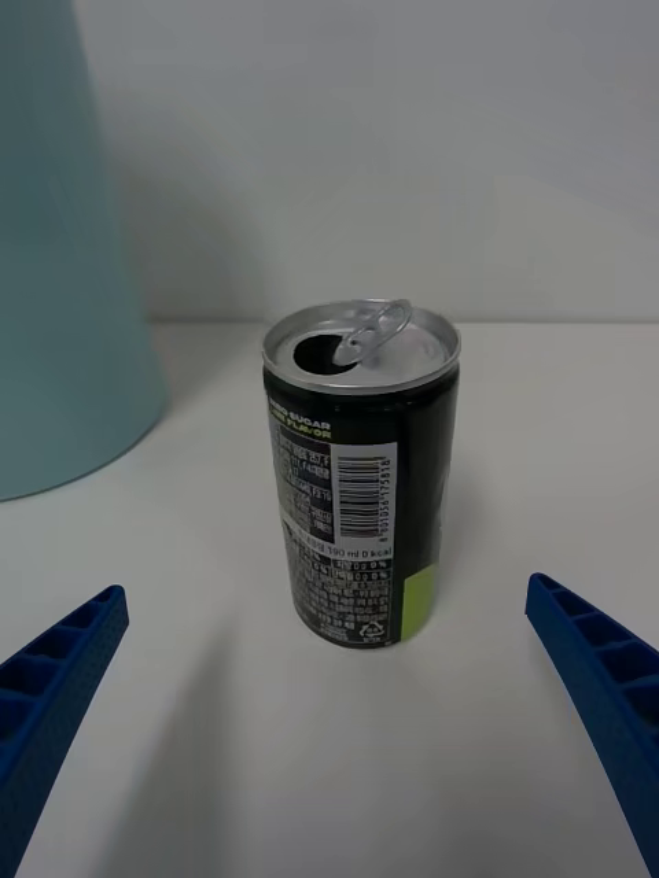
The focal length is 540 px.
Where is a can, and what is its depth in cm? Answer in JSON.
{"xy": [363, 421], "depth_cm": 12.6}
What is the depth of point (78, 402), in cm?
24.9
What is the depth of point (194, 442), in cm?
28.5
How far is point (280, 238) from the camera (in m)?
0.37
